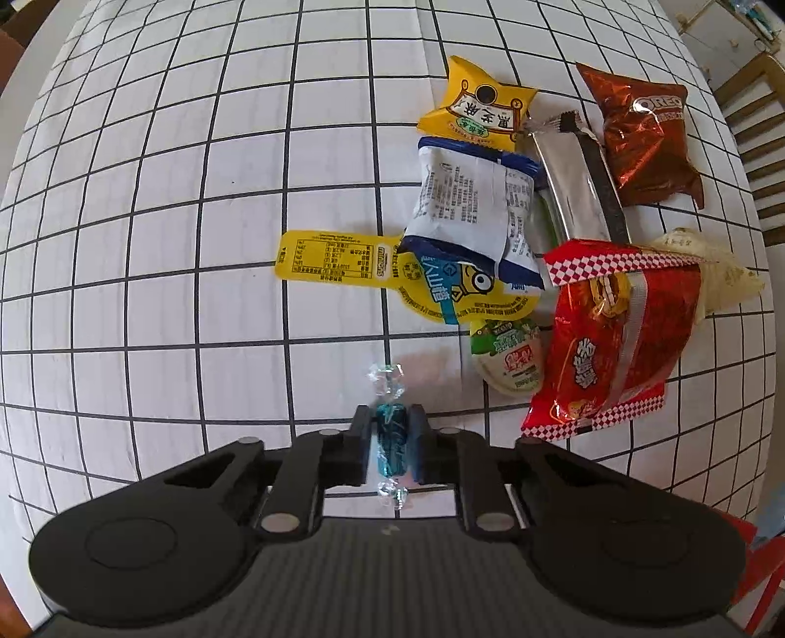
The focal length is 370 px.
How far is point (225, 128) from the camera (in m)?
0.173
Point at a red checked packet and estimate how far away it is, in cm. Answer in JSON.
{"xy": [613, 338], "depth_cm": 13.3}
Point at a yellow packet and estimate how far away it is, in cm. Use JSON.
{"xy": [478, 111], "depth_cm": 16.2}
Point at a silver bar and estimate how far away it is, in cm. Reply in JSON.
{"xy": [574, 177], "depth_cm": 16.3}
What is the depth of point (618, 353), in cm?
13.6
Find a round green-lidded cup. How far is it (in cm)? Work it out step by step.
Location: (508, 358)
Edge pixels: (505, 321), (509, 395)
Span in the image = √((509 − 505)² + (395 − 321)²) = 74 px
Actual span ≈ 3.4 cm
Distance = focal length × actual span / span in the image = 370 × 3.4 / 74 = 17.0 cm
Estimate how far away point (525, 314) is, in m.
0.157
